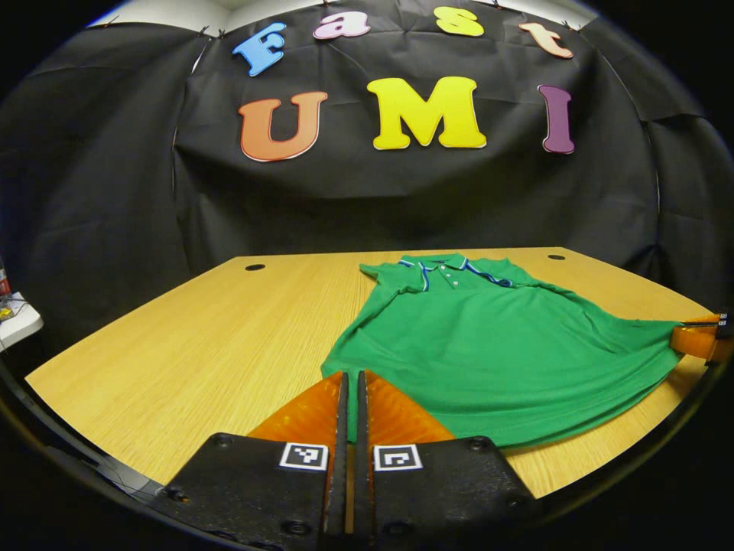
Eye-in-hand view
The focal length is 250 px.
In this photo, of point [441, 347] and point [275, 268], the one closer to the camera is point [441, 347].
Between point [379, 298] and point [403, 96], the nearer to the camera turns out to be point [379, 298].
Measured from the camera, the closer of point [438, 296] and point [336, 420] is point [336, 420].
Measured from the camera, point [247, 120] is 0.593 meters away.
